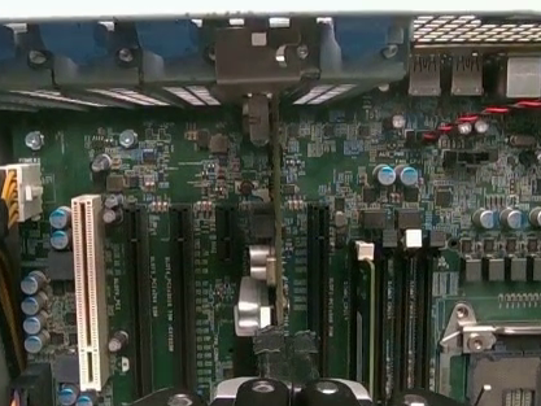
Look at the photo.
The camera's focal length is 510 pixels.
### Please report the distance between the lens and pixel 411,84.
21.2 centimeters.

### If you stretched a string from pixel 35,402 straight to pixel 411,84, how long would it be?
21.0 centimeters.

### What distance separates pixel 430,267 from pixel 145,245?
12.9 centimeters.

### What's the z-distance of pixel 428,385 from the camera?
24.3 centimeters.

